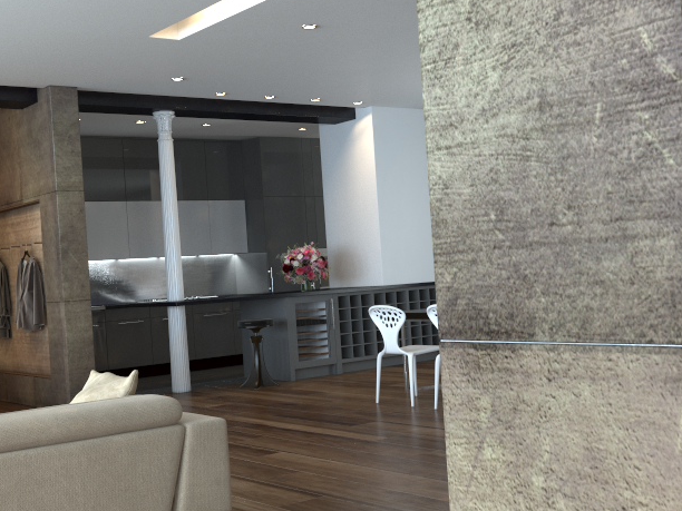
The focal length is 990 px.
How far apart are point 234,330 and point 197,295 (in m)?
0.69

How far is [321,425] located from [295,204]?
6436mm

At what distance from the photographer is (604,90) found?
1462 millimetres

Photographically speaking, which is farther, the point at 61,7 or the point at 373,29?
the point at 373,29

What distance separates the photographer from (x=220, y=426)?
385cm

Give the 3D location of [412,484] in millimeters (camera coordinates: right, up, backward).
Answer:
(373, -1195, -5147)

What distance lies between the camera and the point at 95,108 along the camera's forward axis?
380 inches

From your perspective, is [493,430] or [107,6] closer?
[493,430]

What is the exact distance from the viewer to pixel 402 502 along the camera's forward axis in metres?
4.77

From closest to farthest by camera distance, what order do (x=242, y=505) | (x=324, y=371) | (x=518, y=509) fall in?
(x=518, y=509) → (x=242, y=505) → (x=324, y=371)

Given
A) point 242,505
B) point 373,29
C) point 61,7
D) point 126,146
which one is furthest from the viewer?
point 126,146

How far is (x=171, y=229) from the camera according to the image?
1009 centimetres

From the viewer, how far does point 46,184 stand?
9.05 metres

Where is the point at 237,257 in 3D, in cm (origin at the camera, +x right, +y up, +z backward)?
(-143, -3, -1362)

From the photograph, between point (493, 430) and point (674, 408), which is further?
point (493, 430)

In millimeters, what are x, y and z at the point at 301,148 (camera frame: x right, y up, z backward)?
(-545, 1462, -13527)

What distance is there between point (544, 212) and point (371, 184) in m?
9.87

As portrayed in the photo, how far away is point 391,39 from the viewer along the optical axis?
8.12m

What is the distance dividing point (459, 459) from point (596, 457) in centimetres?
29

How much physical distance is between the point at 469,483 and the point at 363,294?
9.66 m

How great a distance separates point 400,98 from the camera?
36.0ft

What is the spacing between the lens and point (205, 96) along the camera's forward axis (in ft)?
32.8

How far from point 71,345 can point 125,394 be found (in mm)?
5028
